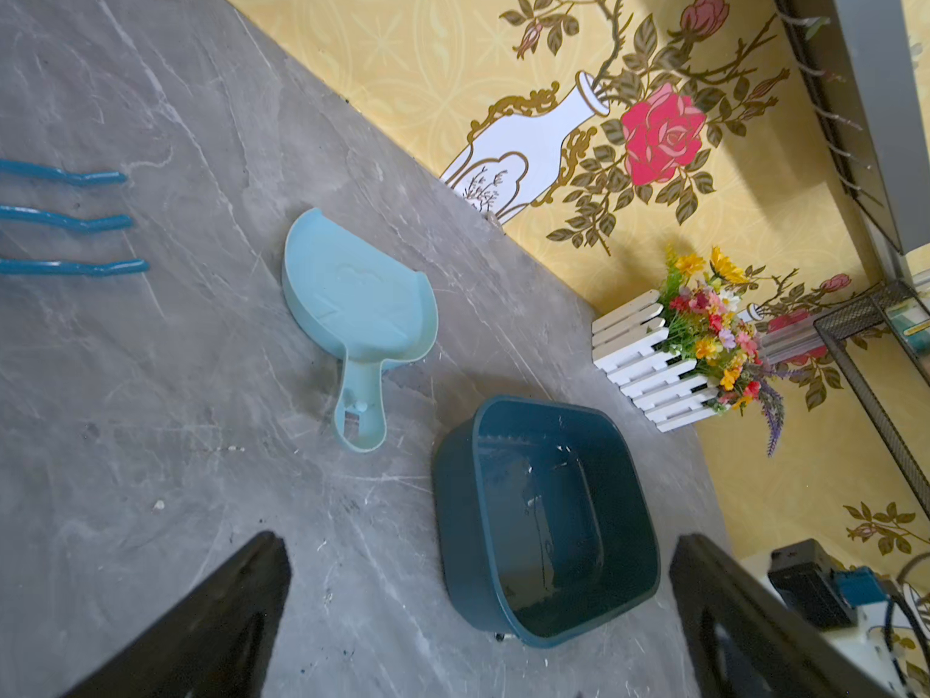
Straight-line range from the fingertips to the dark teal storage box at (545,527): 34.9 centimeters.
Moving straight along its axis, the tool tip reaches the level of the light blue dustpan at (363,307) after 26.9 centimeters.
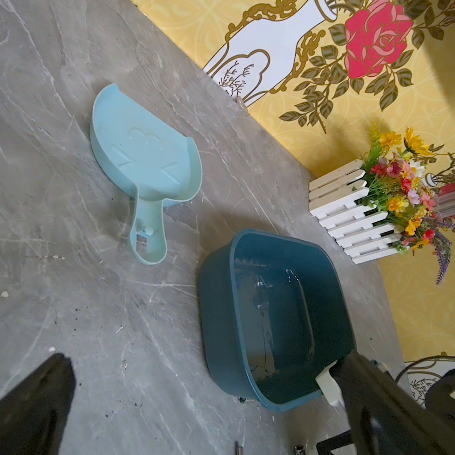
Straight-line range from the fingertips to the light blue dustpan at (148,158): 27.8 centimeters.
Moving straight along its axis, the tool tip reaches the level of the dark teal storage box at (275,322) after 22.7 centimeters.
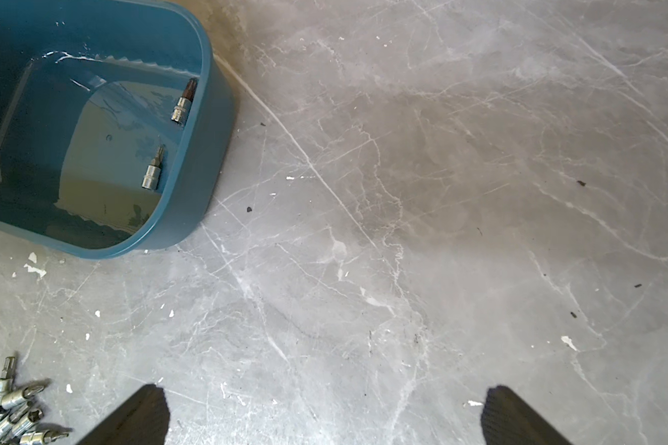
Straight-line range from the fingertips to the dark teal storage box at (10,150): 37.1 centimeters.
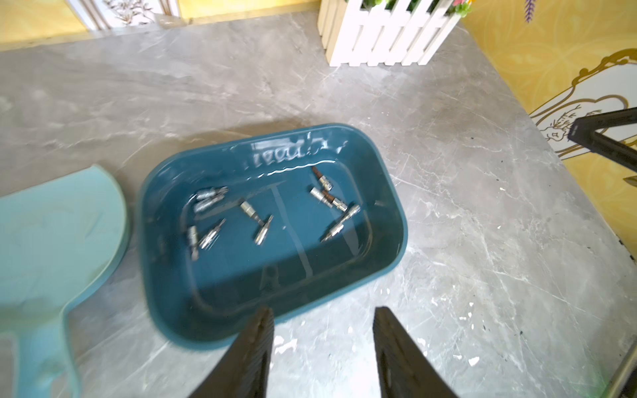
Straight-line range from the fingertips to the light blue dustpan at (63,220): 29.6 centimeters.
